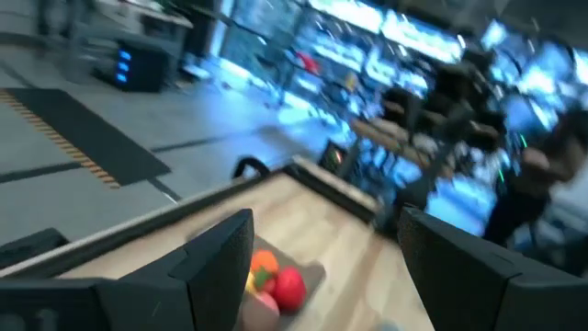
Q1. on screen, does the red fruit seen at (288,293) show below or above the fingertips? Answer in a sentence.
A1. The red fruit seen at (288,293) appears below the fingertips in the image.

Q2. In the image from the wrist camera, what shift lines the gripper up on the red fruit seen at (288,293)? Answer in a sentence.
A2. The sideways and vertical offset from the gripper's axis to the red fruit seen at (288,293) is 0.023 m left and 0.272 m down.

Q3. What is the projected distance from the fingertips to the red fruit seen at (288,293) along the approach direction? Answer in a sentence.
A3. The gripper's remaining advance to be level with the red fruit seen at (288,293) is 0.257 m.

